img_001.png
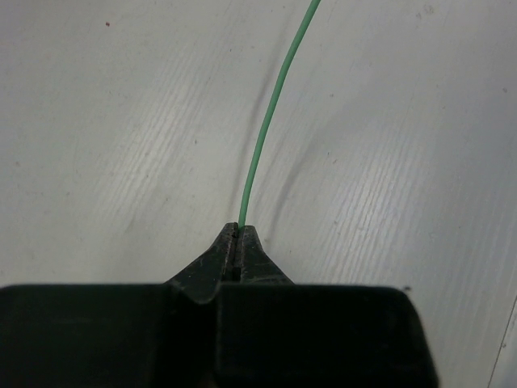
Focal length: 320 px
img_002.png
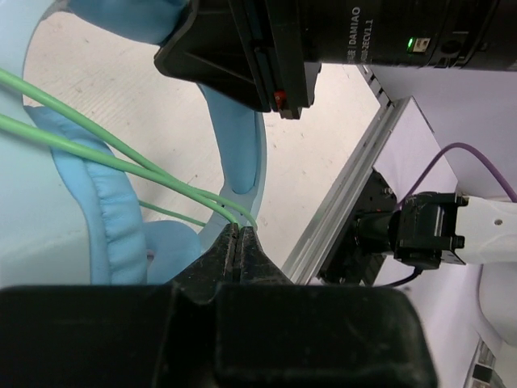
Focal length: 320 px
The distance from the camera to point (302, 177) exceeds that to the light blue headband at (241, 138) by 22.3 cm.
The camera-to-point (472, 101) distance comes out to 53.1 cm.
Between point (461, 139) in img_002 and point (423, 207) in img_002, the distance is 32.2 cm.
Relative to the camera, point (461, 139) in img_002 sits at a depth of 59.2 cm.
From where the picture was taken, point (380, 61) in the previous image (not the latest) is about 19.4 cm away.
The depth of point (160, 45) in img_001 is 20.2 cm.
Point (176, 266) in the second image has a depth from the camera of 16.3 cm.
